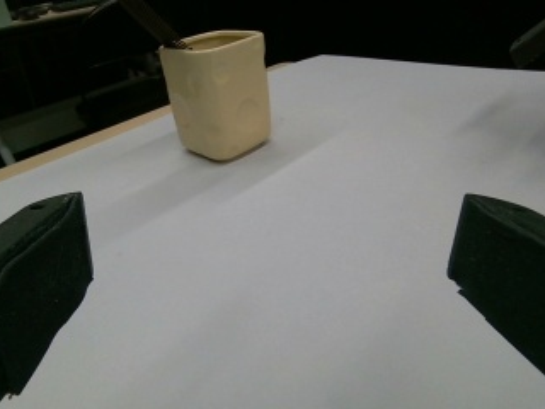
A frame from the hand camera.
For this image, determine the depth of the cup at <217, 92>. (in cm)
about 33.5 cm
Quick one: the point at <399, 236> nearer the lens than the point at <424, 69>? True or false?
true
distance from the cup at <217, 92> to the point at <433, 57> (cm)?
about 68.3 cm
Can you see whether the point at <433, 69> or the point at <433, 57> is farther from the camera?
the point at <433, 57>
Between the point at <375, 241> and the point at <503, 247>, which is nearer the lens?
the point at <503, 247>
